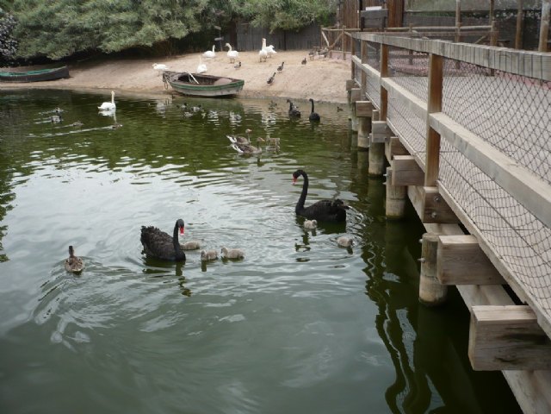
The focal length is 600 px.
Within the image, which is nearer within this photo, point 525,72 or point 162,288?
point 525,72

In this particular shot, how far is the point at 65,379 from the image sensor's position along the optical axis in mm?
6422

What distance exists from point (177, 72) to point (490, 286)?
101 feet

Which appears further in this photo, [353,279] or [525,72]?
[353,279]

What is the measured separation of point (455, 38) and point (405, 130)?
26.2 ft

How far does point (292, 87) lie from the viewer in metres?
29.7

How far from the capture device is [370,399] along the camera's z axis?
19.3 feet

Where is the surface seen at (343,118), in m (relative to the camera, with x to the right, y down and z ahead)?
(2.58, -3.33, 22.77)

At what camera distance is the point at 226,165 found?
15.7 m

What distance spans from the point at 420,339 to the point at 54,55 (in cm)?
3905

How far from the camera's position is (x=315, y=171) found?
1491cm

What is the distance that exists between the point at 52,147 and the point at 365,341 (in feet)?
48.5

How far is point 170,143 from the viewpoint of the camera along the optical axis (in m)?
19.0

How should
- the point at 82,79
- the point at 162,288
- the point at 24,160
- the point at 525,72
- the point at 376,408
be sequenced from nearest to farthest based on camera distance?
the point at 525,72
the point at 376,408
the point at 162,288
the point at 24,160
the point at 82,79

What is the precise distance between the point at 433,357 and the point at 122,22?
116 feet

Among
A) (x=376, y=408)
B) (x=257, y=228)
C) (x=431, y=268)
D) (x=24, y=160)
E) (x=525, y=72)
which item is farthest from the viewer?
(x=24, y=160)

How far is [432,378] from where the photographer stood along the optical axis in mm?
6262

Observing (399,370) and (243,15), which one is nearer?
(399,370)

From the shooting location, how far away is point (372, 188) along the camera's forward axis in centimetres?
1327

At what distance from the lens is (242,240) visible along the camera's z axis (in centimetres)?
1005

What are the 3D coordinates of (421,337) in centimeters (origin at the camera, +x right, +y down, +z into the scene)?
(171, 152, 705)

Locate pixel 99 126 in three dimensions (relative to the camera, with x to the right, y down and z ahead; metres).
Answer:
(-6.64, -3.04, 22.77)

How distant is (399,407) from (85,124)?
66.0ft
